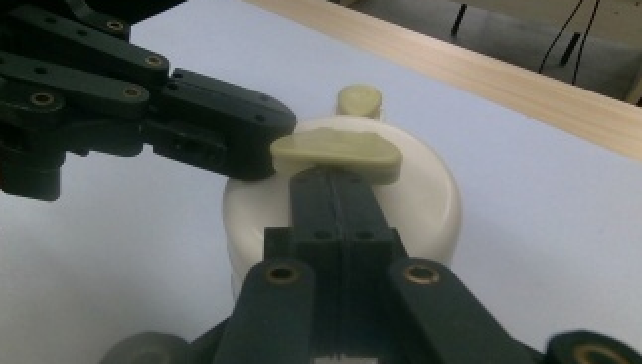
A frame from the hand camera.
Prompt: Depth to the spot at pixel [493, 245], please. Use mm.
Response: 265 millimeters

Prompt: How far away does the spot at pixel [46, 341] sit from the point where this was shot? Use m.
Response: 0.217 meters

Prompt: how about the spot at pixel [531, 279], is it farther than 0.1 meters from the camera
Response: Yes

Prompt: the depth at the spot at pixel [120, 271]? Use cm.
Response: 24.7 centimeters

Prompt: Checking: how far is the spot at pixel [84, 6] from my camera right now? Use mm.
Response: 125 millimeters

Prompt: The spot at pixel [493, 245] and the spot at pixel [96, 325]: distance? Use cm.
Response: 23.0 centimeters

